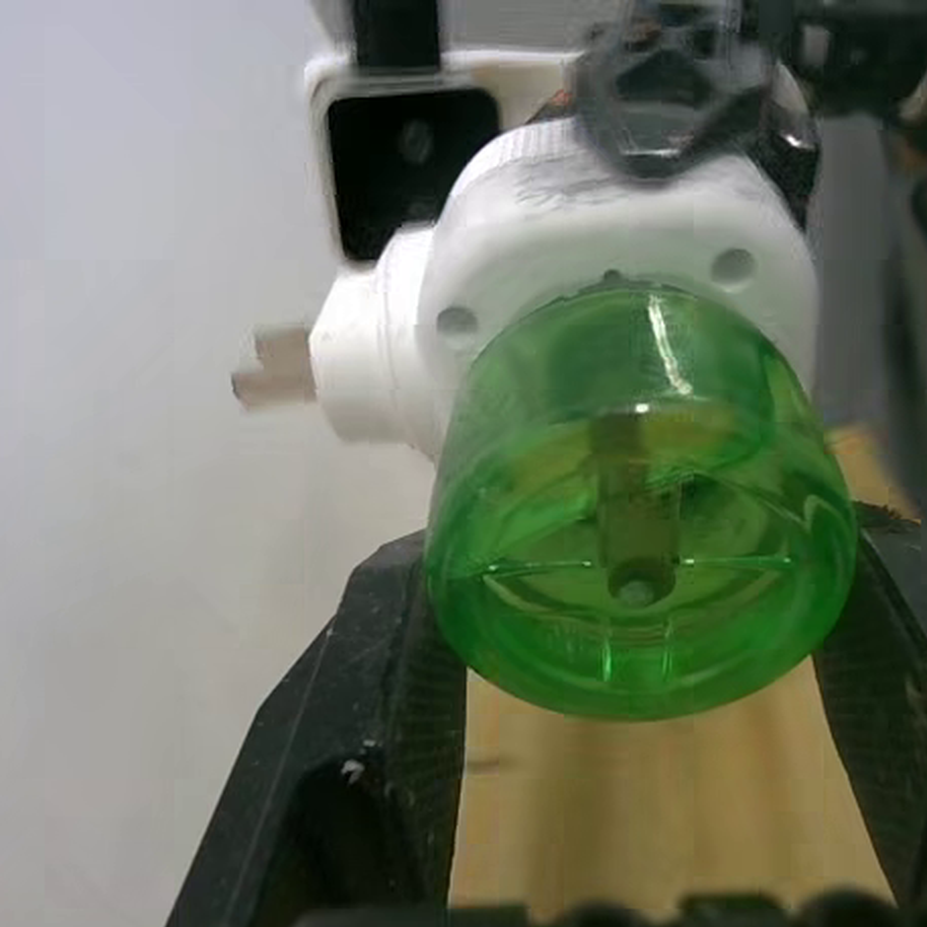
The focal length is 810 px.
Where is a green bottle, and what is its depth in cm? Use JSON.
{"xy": [642, 548], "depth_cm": 7.5}
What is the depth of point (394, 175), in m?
0.18
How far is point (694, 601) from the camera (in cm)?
7.9
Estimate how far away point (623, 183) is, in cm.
9.7
